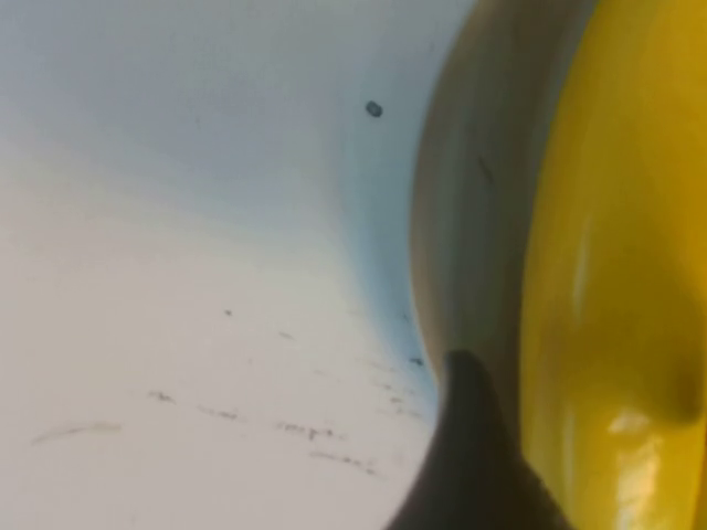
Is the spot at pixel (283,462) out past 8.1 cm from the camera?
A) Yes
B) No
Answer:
A) Yes
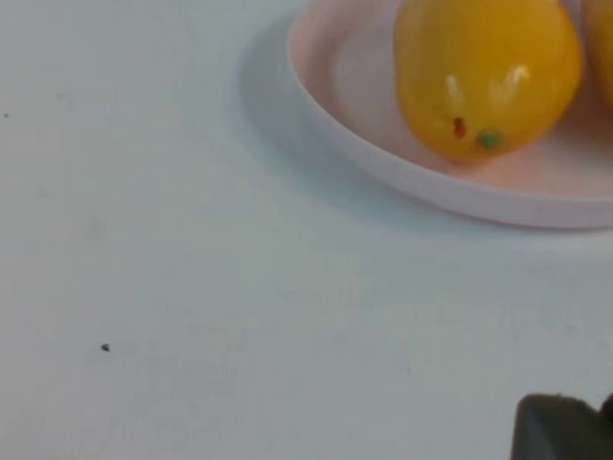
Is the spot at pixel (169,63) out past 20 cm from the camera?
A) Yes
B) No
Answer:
A) Yes
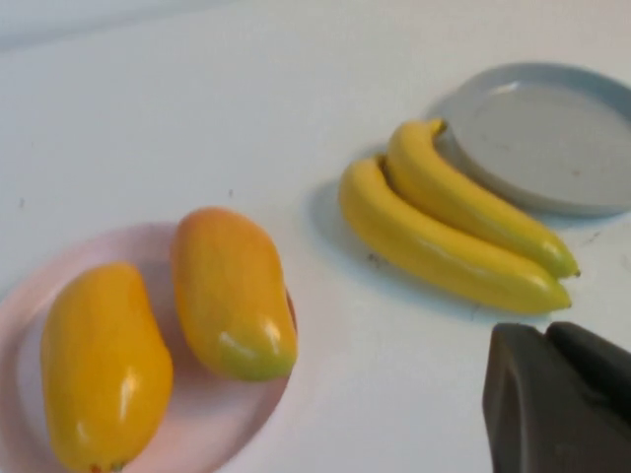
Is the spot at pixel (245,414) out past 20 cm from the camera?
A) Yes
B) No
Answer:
A) Yes
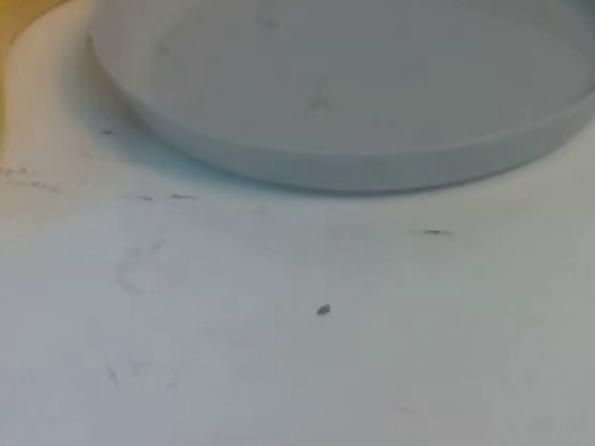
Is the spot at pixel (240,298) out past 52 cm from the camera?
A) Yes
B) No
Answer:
B) No
